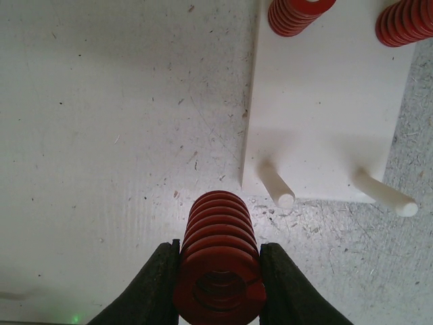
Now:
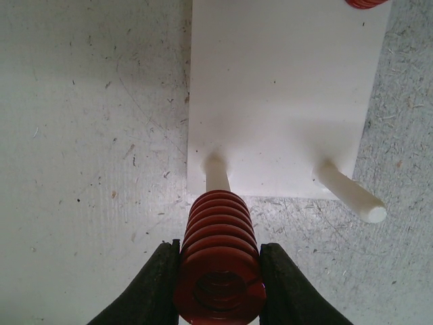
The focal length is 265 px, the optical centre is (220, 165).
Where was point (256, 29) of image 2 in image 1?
[305, 60]
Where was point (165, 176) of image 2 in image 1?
[221, 179]
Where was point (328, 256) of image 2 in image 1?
[357, 255]
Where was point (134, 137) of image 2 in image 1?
[198, 145]
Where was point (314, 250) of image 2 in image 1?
[346, 250]
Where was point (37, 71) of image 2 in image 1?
[125, 89]
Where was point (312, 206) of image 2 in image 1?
[345, 209]
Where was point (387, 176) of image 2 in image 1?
[410, 184]
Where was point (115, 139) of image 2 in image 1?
[182, 146]
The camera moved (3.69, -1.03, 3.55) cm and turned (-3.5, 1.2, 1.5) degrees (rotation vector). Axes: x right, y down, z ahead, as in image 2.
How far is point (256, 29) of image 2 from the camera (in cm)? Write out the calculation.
Same point in image 1: (305, 60)
Lens distortion: small
Without the rotation = (305, 60) rotated by (3.5, -1.2, -1.5) degrees = (298, 39)
Parallax in x = 298 - 256 = 42 px
Pixels from centre = 298 - 220 = 78 px
Depth = (focal length × move right - pixels from centre × move ahead) / parallax = (265 × 3.69 - 78 × 3.55) / 42 = (977.85 - 276.9) / 42 = 700.95 / 42 = 16.7 cm
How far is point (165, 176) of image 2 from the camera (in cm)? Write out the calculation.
Same point in image 1: (221, 179)
Lens distortion: small
Without the rotation = (221, 179) rotated by (3.5, -1.2, -1.5) degrees = (216, 163)
Parallax in x = 216 - 165 = 51 px
Pixels from centre = 216 - 220 = -4 px
Depth = (focal length × move right - pixels from centre × move ahead) / parallax = (265 × 3.69 - (-4) × 3.55) / 51 = (977.85 - (-14.2)) / 51 = 992.05 / 51 = 19.5 cm
